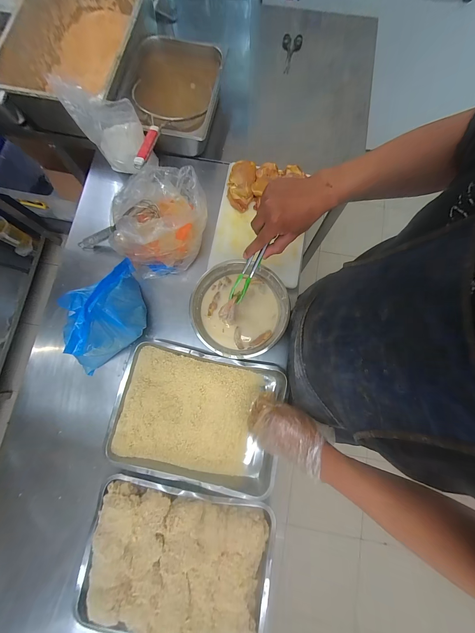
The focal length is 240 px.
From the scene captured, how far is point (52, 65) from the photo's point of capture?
2.363 ft

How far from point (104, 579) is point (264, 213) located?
768mm

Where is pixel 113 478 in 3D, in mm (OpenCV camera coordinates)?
(-270, 352, 521)

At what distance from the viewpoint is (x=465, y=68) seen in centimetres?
118.0

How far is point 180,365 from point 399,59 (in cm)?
166.6

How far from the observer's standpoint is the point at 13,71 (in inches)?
25.99

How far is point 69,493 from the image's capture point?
22.12 inches

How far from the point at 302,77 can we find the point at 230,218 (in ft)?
3.295

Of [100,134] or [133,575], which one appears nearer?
[133,575]

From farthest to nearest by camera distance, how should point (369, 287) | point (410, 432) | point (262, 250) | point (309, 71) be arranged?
point (309, 71), point (262, 250), point (369, 287), point (410, 432)

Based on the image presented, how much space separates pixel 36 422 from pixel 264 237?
69.2 centimetres

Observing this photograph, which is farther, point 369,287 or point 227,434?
point 227,434

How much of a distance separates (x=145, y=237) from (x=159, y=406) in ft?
1.292

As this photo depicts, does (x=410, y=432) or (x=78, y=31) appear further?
(x=78, y=31)

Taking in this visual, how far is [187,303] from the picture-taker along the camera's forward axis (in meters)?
0.668

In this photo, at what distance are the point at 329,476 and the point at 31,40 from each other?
1261mm

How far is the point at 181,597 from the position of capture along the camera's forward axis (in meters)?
0.475

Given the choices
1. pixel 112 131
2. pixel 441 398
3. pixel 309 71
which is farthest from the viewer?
pixel 309 71

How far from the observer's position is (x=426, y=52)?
1.114 meters

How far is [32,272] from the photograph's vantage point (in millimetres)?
1470

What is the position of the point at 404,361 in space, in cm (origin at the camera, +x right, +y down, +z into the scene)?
(15.8, 4.3, 22.6)

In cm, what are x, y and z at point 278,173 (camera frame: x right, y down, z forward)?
(11.4, -40.1, 66.8)

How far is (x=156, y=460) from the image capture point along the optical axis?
0.550 metres
